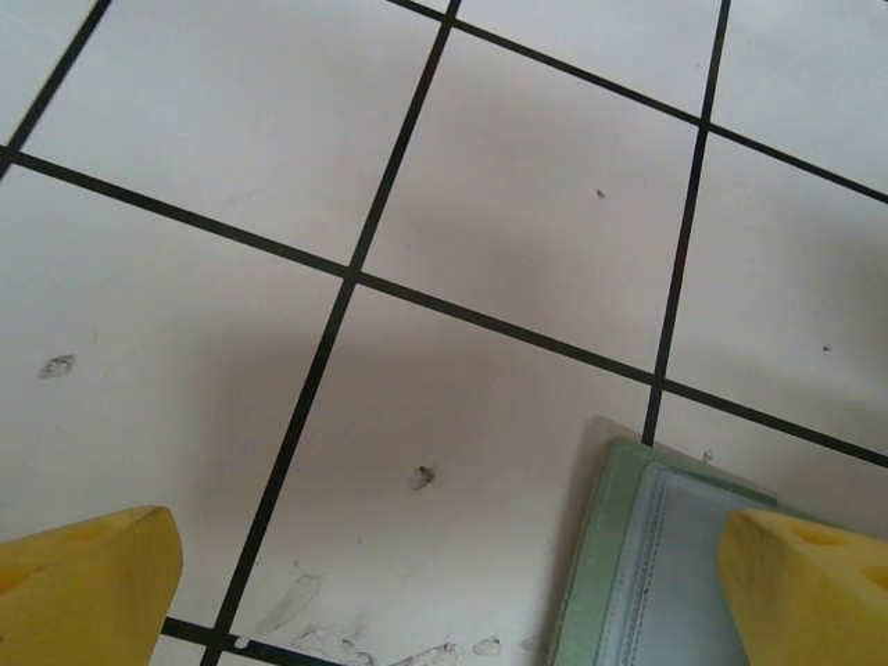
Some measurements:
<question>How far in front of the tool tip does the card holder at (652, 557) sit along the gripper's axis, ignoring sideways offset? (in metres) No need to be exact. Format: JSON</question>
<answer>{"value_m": 0.04}</answer>
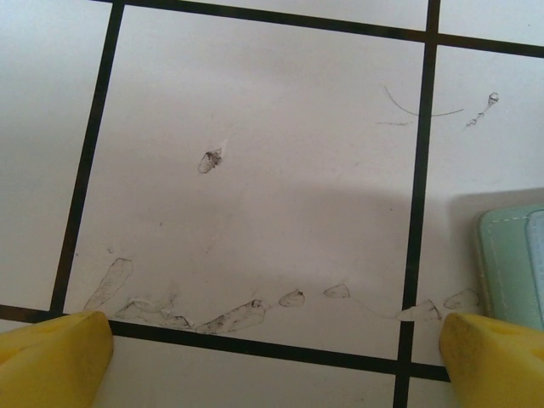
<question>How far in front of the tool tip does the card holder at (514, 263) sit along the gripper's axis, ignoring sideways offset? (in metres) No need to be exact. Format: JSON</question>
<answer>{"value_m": 0.01}</answer>
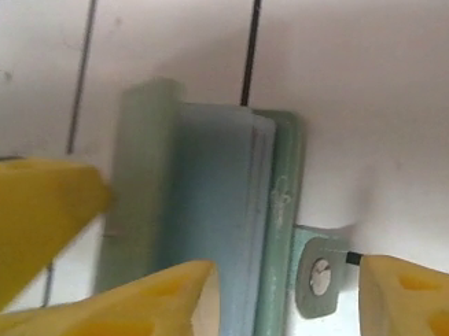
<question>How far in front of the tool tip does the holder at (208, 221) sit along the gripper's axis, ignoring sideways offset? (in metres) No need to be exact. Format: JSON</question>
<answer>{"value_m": 0.08}</answer>
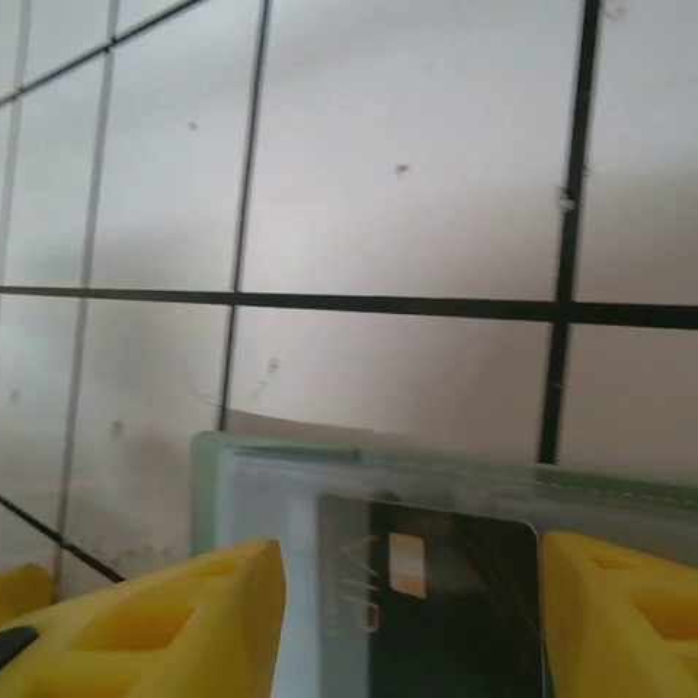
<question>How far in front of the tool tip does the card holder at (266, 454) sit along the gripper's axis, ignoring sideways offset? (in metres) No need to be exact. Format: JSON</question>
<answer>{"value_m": 0.05}</answer>
